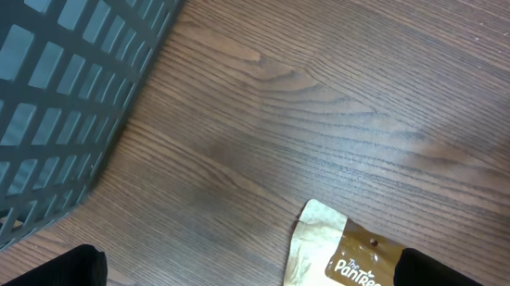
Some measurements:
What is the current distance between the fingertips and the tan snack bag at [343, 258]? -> roughly 22.8 cm
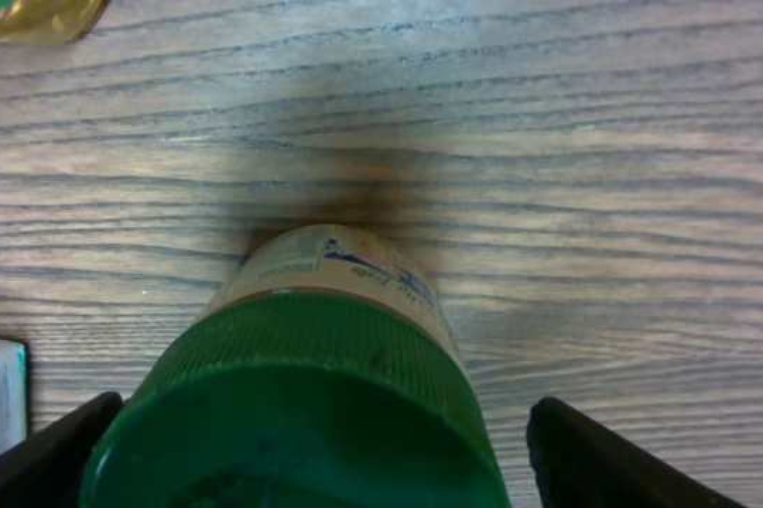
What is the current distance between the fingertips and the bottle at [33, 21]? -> roughly 11.9 cm
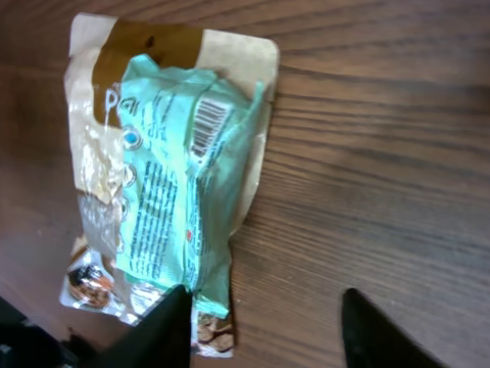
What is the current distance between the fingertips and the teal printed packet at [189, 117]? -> roughly 9.8 cm
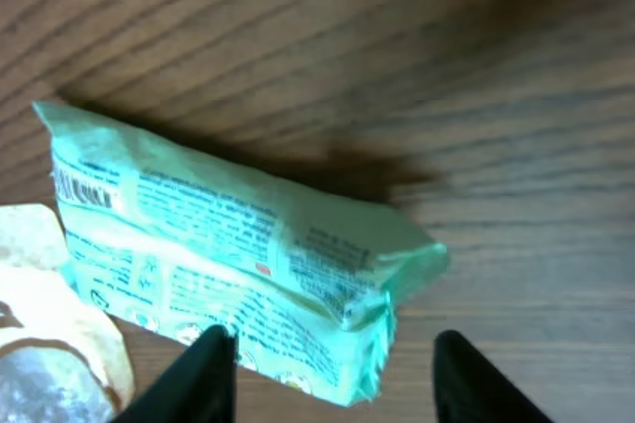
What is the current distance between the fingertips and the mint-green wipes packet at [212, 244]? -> roughly 5.8 cm
